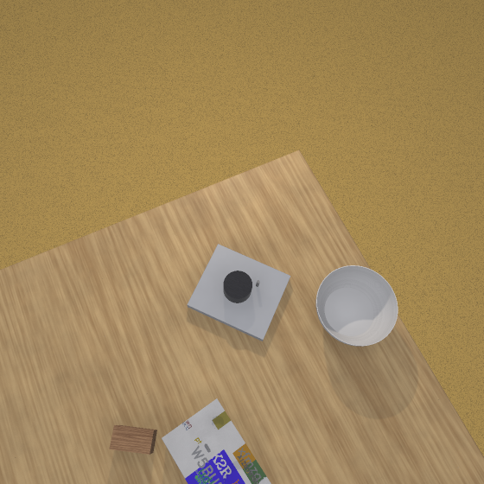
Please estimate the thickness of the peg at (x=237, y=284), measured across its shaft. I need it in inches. 1.9
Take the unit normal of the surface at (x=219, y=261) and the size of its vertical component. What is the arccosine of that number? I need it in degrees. 0
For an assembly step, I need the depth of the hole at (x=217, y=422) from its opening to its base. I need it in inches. 0.2
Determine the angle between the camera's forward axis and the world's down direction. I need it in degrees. 21
